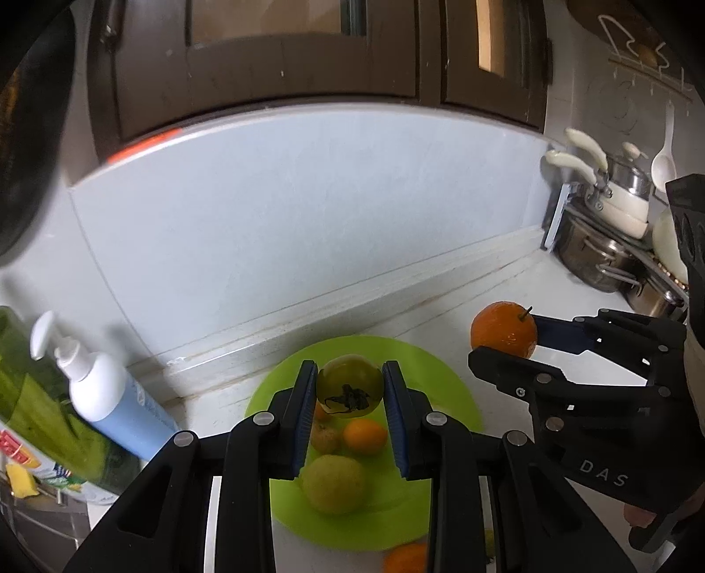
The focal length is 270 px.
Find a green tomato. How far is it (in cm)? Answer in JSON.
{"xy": [350, 385], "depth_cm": 10.5}
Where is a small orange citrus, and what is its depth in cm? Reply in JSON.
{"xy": [365, 435], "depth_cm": 20.1}
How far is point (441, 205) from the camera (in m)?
0.301
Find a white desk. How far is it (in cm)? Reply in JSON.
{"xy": [507, 291], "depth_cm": 38.8}
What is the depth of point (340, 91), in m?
0.226
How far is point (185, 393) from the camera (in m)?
0.253
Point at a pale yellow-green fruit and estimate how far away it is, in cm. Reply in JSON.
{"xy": [334, 484], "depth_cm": 15.8}
